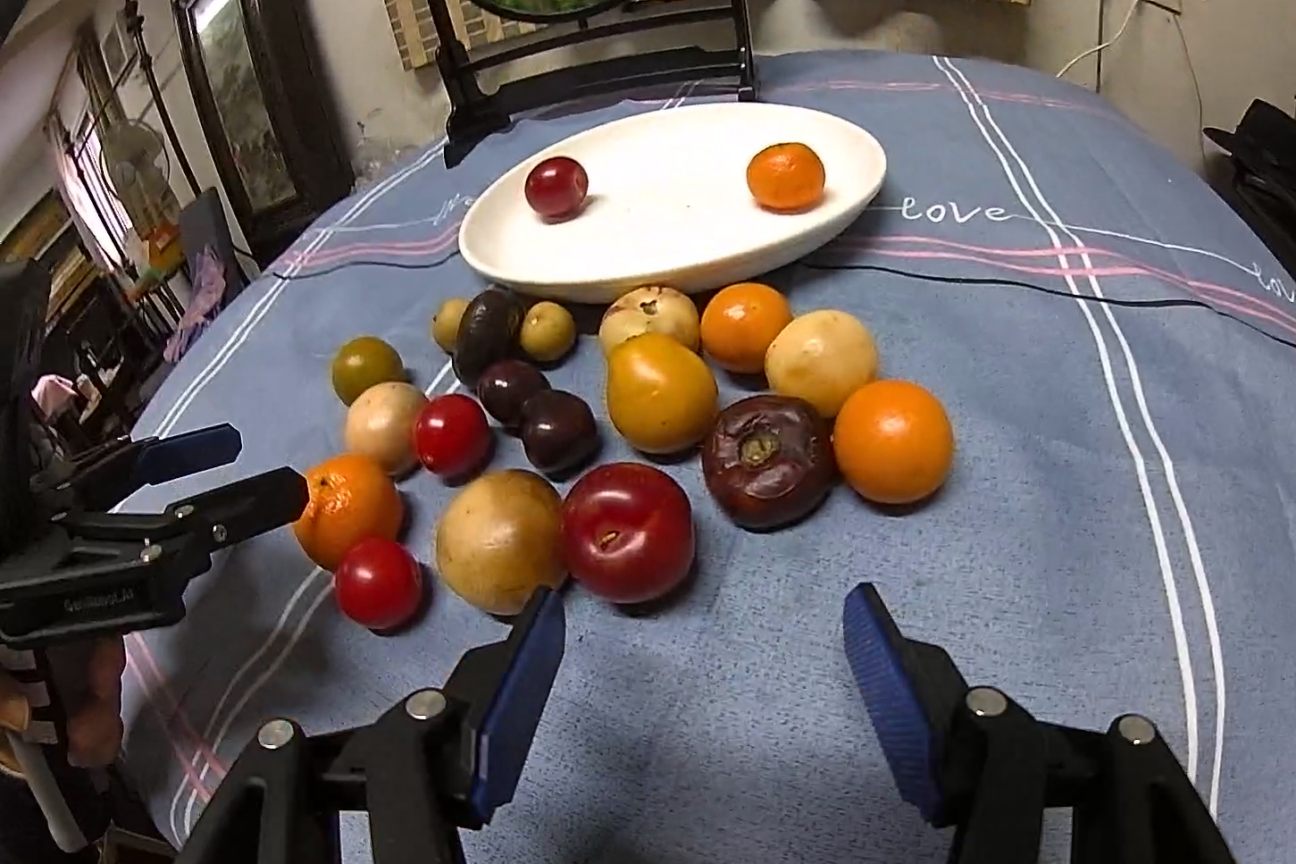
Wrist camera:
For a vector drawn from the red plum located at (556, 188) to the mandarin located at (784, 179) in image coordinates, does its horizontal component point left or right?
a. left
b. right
b
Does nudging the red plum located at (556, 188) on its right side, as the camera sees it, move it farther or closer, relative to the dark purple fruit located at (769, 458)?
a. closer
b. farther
b
